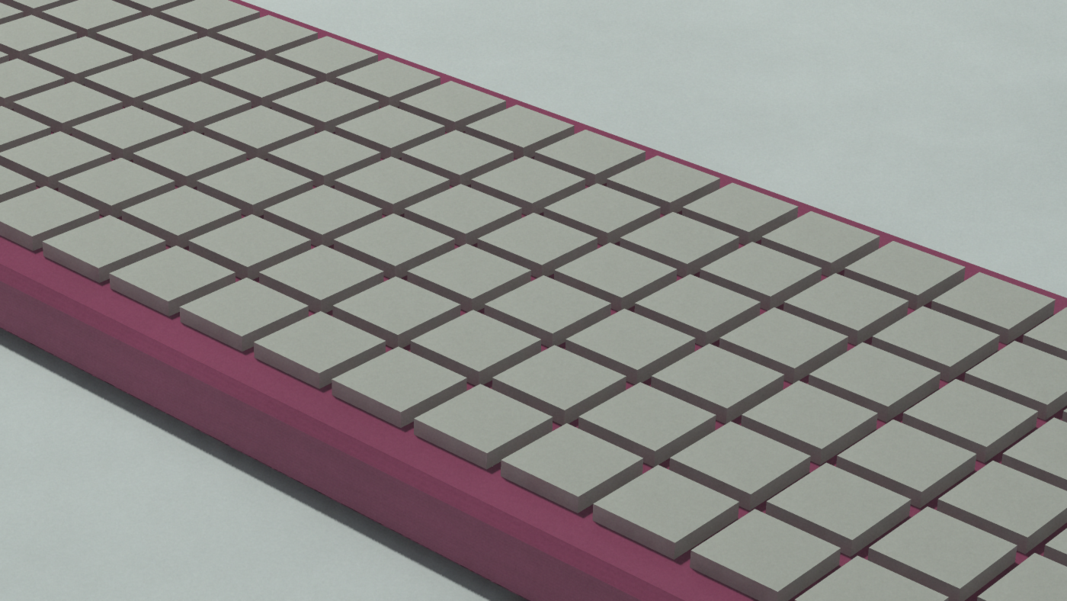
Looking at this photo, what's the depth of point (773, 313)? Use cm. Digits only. 43.4
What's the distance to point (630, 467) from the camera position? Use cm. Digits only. 38.6
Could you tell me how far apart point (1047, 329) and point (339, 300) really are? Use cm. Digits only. 12.6
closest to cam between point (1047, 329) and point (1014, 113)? point (1047, 329)
